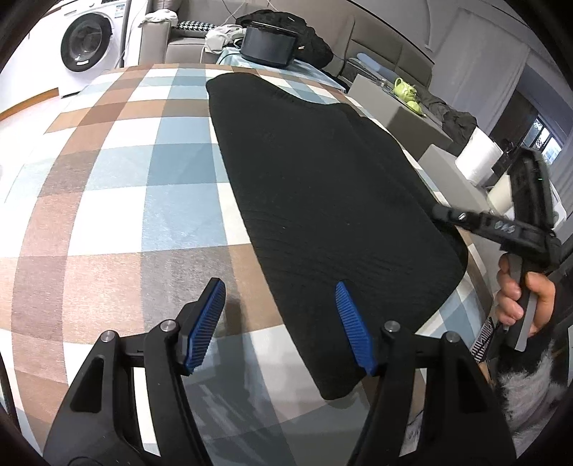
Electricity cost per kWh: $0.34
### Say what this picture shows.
A dark piece of fabric lies spread over a checked tabletop, with gripper fingers at the bottom and a hand holding another gripper on the right.

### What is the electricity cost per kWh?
$0.34 per kWh

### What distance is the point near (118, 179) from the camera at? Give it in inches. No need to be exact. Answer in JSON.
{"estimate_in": 7}

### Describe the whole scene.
A dark cloth is laid out on a table covered in a blue, white and brown checked pattern, with part of it hanging over the near edge. Black gripper fingers, two with blue tips, reach in from the bottom, and a person's hand holds a dark gripper device on the right. Behind the table are a white front-loading washing machine, a grey sofa and assorted household items.

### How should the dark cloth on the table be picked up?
Pinch it gently by an edge or corner and lift slowly so it doesn't bunch up or drag.

